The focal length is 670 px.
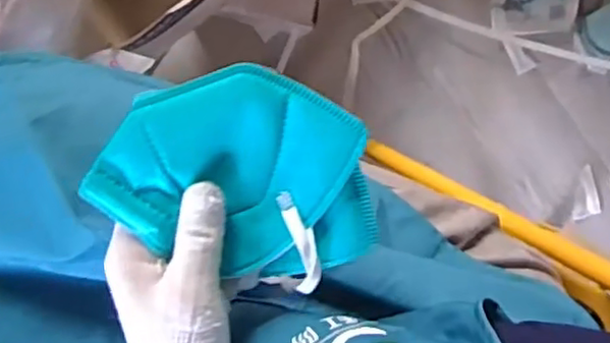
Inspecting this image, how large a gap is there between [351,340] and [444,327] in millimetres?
53

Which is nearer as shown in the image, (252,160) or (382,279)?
(252,160)

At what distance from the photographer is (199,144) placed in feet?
1.10

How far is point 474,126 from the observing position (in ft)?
3.51

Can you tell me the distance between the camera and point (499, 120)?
3.503ft

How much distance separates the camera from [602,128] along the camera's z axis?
3.544 ft

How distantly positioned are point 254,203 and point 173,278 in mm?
56

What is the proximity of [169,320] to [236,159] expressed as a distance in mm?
88

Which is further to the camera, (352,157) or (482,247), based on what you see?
(482,247)

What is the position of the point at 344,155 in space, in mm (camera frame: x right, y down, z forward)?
(19, -8, 339)

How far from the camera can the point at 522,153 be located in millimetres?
1080

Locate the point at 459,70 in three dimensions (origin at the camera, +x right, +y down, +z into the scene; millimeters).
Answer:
(230, -151, 1046)

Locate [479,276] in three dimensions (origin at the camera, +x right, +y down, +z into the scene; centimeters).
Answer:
(11.2, 6.9, 44.9)

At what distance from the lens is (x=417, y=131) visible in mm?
1057

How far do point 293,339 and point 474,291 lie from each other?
0.15 metres

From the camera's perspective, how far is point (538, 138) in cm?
107.5

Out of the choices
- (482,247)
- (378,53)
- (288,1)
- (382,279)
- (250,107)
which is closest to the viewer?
(250,107)

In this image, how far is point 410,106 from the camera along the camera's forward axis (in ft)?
3.44

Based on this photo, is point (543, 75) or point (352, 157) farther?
point (543, 75)

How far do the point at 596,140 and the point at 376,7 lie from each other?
0.40 meters

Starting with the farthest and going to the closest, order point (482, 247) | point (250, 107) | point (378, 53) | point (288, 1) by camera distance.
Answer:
1. point (378, 53)
2. point (288, 1)
3. point (482, 247)
4. point (250, 107)

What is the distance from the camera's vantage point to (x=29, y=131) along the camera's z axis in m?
0.47

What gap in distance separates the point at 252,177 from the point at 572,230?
2.879 feet
